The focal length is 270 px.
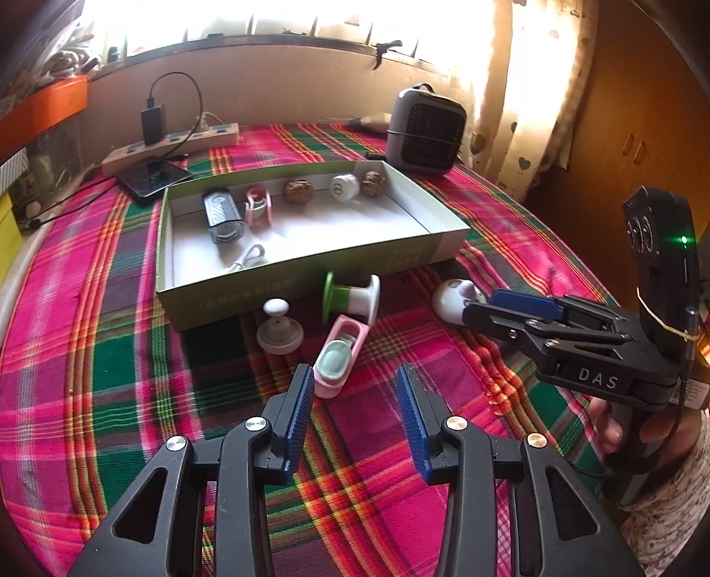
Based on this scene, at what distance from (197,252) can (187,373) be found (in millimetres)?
103

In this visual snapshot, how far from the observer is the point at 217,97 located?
0.397 meters

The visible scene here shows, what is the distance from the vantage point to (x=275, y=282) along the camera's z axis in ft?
0.507

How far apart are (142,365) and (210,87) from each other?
1.859 ft

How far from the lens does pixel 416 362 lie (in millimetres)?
164

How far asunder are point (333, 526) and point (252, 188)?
275mm

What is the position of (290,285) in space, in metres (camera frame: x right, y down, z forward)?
(-0.039, -0.010, 0.162)

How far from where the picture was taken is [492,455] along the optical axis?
61 millimetres

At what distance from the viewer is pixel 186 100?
36.6 centimetres

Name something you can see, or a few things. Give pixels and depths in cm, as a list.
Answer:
- green-and-white spool (352, 300): 15.8 cm
- dark ribbed gadget (221, 215): 18.8 cm
- pink case (340, 358): 13.1 cm
- white knobbed stopper (278, 331): 14.3 cm
- white cap (345, 187): 25.8 cm
- pink clip (258, 206): 22.1 cm

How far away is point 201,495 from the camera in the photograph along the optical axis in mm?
57

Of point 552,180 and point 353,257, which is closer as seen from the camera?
point 353,257

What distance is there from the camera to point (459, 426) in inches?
2.92

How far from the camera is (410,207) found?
0.911ft

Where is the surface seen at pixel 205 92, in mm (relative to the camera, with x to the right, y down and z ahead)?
(-308, -431, 376)

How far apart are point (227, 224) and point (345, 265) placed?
0.099m

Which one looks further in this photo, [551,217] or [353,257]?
[551,217]

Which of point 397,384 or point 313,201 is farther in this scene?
point 313,201
